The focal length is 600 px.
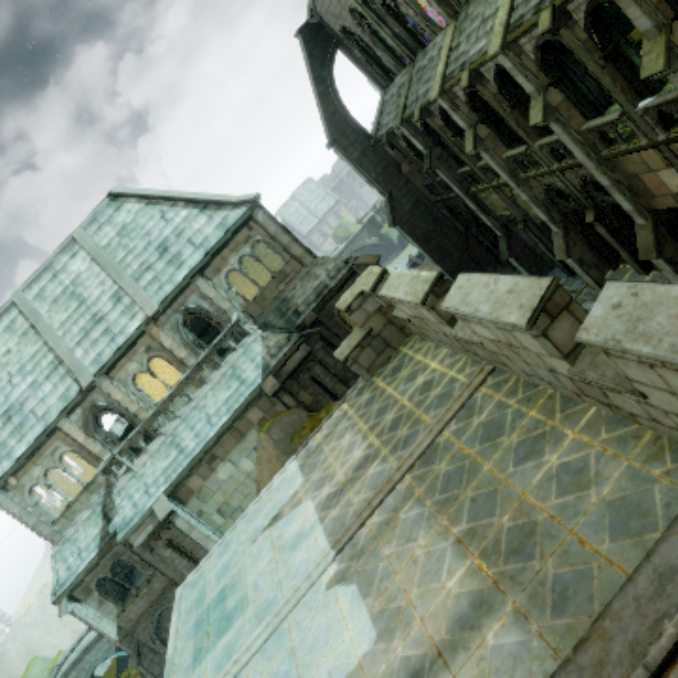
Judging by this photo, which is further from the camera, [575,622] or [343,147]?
[343,147]

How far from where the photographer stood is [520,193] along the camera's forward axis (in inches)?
1089

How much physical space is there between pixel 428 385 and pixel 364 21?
92.7 ft

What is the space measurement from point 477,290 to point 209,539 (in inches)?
871

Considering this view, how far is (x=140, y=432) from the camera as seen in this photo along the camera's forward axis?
2741cm

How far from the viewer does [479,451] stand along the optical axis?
9.06 meters

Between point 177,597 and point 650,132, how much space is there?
19145 millimetres

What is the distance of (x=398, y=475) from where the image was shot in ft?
34.2

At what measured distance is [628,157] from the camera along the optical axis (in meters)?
20.6

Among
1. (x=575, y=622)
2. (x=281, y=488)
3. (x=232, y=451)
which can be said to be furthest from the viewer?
(x=232, y=451)

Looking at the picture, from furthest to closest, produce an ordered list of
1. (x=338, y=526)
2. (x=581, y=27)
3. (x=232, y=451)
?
1. (x=232, y=451)
2. (x=581, y=27)
3. (x=338, y=526)

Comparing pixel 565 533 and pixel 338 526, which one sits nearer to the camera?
pixel 565 533

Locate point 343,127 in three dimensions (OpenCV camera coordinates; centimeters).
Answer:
(30, -1336, 3699)

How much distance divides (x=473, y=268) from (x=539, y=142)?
16455mm

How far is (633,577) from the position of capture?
563 centimetres

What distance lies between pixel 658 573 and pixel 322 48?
36.8 m

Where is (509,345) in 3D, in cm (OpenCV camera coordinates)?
(234, 7, 827)

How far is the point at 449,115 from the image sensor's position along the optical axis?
95.3 feet

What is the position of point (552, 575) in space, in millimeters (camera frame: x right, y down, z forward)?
(2229, 2440, 6416)

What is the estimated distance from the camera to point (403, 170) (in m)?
37.9

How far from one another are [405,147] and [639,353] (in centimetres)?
3247

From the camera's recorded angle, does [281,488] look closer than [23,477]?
Yes

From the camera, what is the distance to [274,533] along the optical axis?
1305cm
